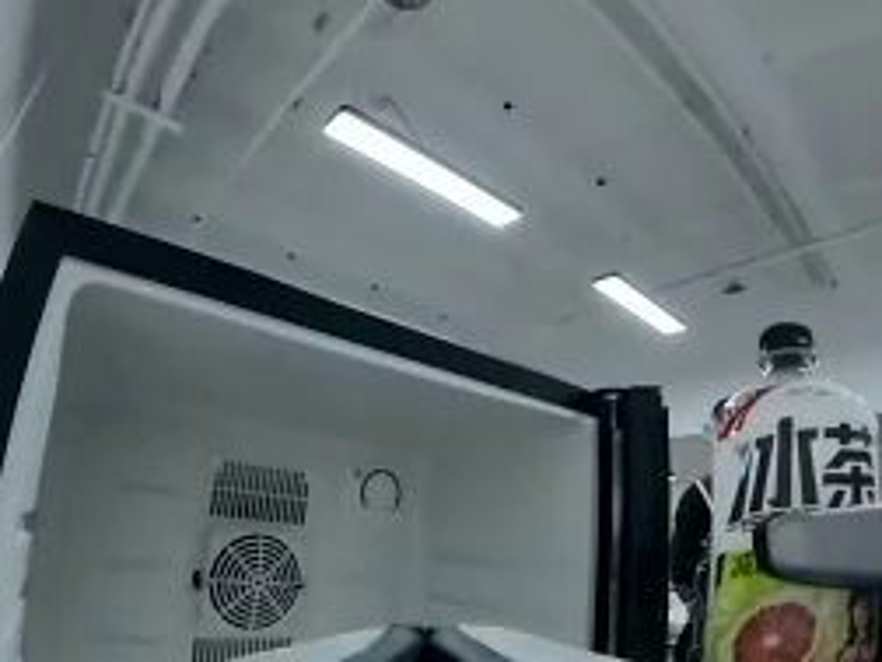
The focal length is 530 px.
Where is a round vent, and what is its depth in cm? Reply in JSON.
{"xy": [253, 583], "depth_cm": 42.8}
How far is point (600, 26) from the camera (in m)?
2.42
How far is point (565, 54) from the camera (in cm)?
264.0
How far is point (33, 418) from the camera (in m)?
0.19
